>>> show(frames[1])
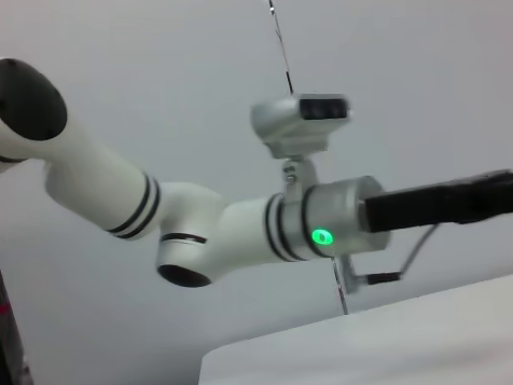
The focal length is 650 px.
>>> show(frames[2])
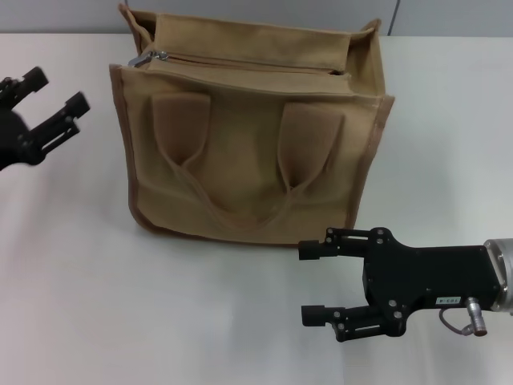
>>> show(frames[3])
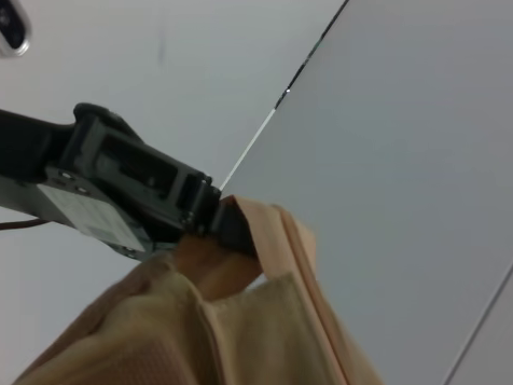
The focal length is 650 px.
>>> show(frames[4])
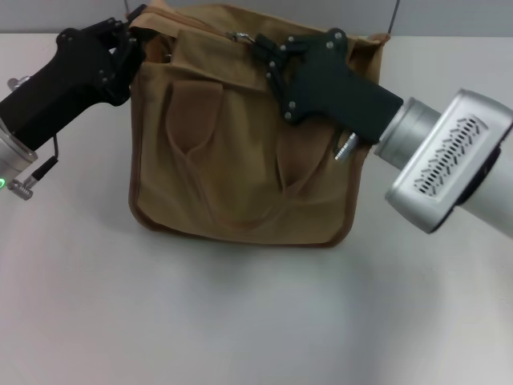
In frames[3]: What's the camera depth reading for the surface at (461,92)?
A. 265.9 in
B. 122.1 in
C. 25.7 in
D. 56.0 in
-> C. 25.7 in
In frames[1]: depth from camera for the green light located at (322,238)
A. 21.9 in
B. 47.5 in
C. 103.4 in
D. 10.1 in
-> A. 21.9 in
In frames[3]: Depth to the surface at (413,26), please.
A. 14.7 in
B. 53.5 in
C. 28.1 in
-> C. 28.1 in
